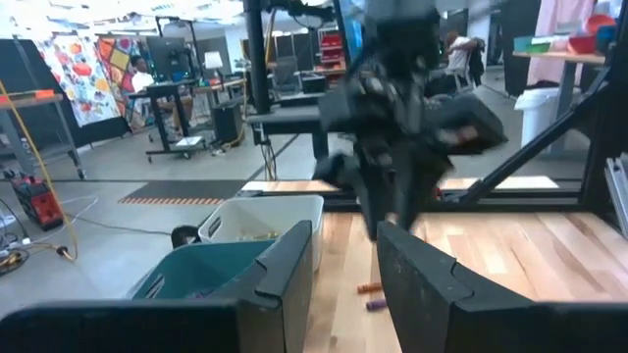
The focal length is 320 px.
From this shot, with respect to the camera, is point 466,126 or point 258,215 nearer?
point 466,126

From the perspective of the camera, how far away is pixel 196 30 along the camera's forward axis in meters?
4.744

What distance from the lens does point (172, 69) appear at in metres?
3.745

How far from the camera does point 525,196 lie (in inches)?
24.93

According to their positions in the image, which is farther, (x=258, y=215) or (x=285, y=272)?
(x=258, y=215)

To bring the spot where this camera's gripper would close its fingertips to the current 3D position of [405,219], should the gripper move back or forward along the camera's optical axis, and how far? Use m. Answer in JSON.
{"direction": "forward", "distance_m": 0.157}

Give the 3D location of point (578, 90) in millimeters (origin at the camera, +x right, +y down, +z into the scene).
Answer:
(2292, -778, 2753)

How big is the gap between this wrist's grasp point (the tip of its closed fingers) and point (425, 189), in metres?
0.186

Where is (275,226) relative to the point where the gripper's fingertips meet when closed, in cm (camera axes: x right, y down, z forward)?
(-9.0, 7.2, 50.2)

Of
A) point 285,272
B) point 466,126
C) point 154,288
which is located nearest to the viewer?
point 285,272

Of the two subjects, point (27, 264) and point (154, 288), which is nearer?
point (154, 288)

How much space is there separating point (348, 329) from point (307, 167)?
9.590 feet

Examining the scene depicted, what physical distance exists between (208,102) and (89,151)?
2117 mm

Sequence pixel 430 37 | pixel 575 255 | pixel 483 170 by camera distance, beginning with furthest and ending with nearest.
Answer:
pixel 483 170 > pixel 575 255 > pixel 430 37

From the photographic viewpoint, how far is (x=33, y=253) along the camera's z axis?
7.606 feet

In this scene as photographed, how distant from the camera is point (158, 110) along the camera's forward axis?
3.875 meters

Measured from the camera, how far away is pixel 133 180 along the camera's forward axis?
3514 millimetres

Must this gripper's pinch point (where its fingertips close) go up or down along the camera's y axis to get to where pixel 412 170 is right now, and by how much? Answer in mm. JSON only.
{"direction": "up", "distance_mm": 27}

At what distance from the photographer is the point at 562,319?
0.036 metres

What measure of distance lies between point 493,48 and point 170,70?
14.653 feet

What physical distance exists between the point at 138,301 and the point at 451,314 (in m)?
0.052

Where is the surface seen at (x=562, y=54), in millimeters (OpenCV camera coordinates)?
(1609, -818, 2056)

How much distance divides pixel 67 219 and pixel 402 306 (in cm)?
340.3

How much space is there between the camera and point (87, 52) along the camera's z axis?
4.800 m

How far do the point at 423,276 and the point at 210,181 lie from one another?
3.386m

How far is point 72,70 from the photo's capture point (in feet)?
15.184

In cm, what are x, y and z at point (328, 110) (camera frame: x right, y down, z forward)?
(1.0, -6.2, 28.6)
